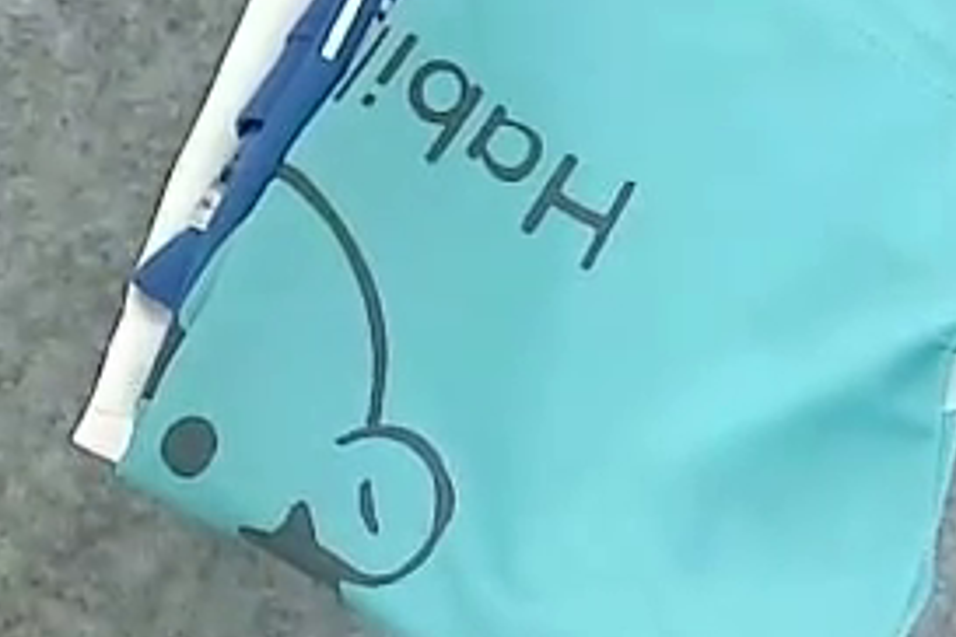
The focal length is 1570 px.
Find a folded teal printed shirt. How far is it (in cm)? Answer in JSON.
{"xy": [660, 292], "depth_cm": 29.1}
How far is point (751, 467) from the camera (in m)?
0.288
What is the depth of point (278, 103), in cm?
29.9
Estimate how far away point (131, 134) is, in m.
0.325
